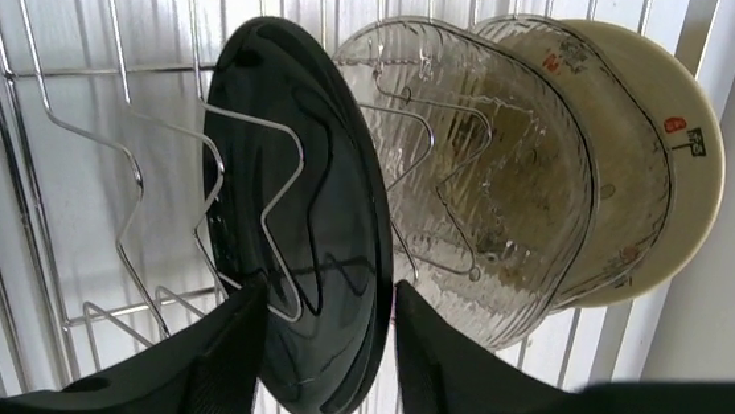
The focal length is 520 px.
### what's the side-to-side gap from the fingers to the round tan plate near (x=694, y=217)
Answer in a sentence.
Laterally, the round tan plate near (x=694, y=217) lies away from the gripper tips by 16 centimeters to the right.

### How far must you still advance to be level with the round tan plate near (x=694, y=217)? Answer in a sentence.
The forward distance from the fingertips along the gripper's pointing direction to the round tan plate near (x=694, y=217) is 7 centimeters.

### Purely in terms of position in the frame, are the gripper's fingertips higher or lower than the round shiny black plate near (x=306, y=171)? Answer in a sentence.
The gripper's fingertips are lower in the frame.

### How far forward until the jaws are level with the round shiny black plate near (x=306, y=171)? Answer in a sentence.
Moving straight along its axis, the tool tip reaches the level of the round shiny black plate near (x=306, y=171) after 4 centimeters.

